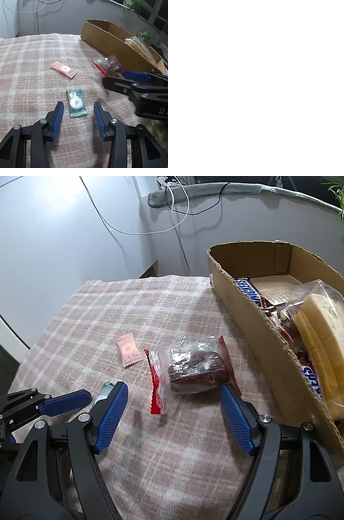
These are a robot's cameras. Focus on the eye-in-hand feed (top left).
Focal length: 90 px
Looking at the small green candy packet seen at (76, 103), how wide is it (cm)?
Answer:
2.2 cm wide.
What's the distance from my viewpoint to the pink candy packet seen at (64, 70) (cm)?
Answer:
16.4 cm from the camera.
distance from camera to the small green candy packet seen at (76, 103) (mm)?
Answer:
Depth: 128 mm.
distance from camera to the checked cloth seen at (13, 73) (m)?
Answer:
That's 0.137 m.
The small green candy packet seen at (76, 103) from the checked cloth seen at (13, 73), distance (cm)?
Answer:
Best guess: 12.6 cm.
